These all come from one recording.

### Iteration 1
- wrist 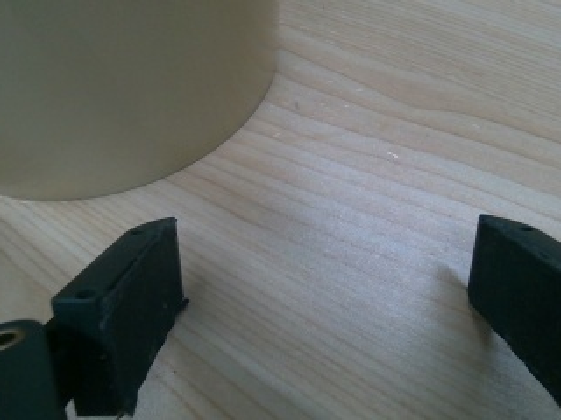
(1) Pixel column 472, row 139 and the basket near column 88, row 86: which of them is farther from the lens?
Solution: pixel column 472, row 139
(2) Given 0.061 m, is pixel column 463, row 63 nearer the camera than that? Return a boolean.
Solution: False
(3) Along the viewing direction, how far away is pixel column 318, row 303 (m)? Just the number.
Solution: 0.101

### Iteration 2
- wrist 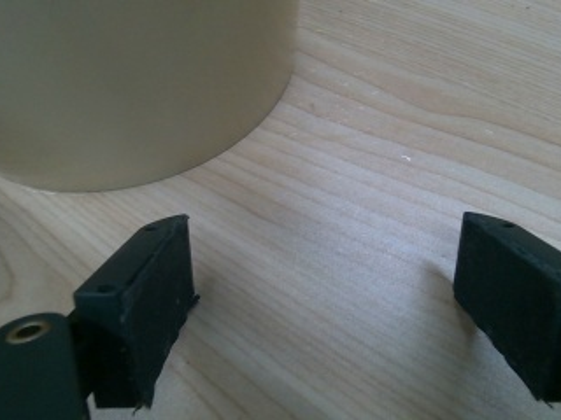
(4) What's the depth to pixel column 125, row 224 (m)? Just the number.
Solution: 0.116
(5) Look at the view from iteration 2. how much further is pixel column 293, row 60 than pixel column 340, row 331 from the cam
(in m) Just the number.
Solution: 0.047
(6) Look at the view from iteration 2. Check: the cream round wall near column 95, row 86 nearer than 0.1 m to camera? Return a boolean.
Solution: True

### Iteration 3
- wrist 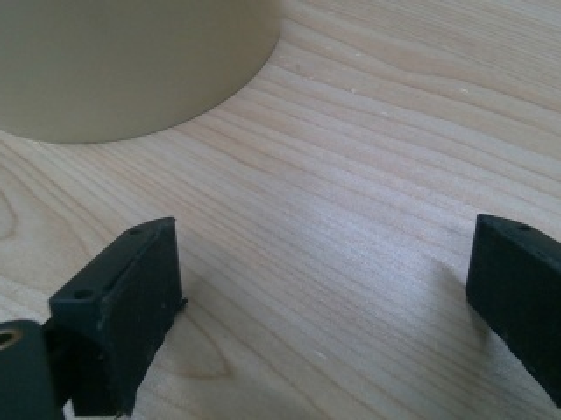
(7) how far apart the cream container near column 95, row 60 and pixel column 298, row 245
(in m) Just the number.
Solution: 0.074
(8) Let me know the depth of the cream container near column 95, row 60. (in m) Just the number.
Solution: 0.101
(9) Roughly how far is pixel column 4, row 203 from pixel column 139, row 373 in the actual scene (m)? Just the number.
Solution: 0.085
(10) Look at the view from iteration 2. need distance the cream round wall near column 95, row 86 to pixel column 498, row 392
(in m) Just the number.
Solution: 0.119
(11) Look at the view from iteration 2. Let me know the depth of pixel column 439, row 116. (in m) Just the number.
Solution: 0.135
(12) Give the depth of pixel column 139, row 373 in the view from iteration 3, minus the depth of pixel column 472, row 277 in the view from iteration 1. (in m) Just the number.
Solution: -0.028
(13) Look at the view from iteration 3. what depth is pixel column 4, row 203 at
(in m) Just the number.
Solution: 0.119
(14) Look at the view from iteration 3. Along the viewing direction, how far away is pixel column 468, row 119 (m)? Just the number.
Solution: 0.131
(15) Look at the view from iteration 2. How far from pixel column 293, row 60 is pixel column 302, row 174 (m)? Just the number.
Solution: 0.051
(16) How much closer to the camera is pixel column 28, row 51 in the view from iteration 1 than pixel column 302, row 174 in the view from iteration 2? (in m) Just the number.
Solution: 0.050
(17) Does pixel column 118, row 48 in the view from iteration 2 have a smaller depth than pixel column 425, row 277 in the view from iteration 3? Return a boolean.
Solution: True
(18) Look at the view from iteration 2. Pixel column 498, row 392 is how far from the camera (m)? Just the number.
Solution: 0.090
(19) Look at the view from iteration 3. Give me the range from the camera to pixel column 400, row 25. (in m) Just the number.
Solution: 0.157
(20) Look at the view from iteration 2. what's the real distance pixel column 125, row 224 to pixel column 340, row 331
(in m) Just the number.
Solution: 0.070
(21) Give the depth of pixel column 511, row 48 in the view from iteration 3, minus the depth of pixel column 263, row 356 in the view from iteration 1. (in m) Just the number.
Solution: 0.054
